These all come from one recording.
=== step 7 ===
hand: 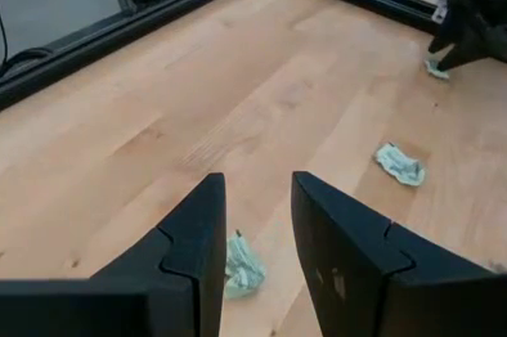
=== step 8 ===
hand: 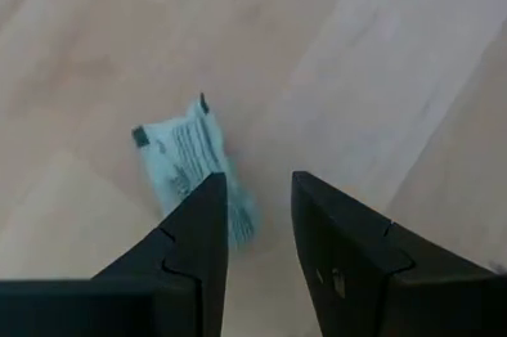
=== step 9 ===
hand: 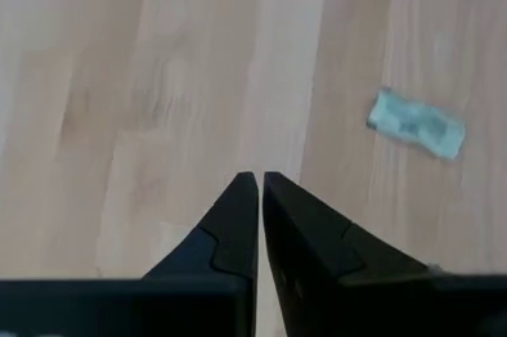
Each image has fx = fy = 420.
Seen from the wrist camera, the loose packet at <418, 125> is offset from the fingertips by 12.6cm to the right.
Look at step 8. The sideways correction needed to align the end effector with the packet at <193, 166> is 1.7cm to the left.
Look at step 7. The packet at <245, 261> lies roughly 20.6cm from the fingertips.
